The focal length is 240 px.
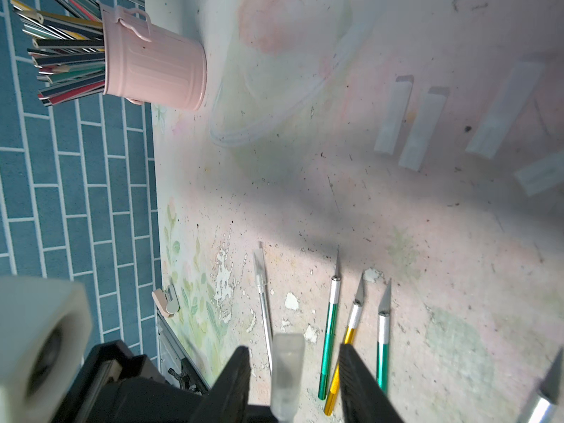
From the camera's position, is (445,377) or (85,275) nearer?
(445,377)

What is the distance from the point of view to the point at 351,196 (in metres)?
0.19

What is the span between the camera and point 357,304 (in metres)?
0.19

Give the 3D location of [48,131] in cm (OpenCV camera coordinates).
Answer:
(-46.4, -14.7, 48.8)

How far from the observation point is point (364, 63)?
17.2 centimetres

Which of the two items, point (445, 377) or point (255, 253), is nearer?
point (445, 377)

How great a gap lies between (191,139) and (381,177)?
0.34 metres

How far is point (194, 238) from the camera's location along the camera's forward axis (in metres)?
0.43

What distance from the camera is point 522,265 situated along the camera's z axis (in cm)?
11.7

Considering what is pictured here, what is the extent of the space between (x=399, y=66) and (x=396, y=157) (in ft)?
0.18

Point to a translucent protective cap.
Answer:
(287, 369)

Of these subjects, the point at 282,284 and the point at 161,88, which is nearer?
the point at 282,284

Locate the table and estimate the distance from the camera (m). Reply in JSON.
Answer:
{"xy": [292, 204], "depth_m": 0.238}

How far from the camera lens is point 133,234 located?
2.011 feet

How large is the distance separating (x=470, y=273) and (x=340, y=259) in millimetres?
89

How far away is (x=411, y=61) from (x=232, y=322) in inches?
13.88

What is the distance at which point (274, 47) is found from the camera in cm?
24.0

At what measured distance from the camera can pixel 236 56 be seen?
0.29 metres

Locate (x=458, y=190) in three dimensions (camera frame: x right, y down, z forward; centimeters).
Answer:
(10.2, -1.1, 13.6)
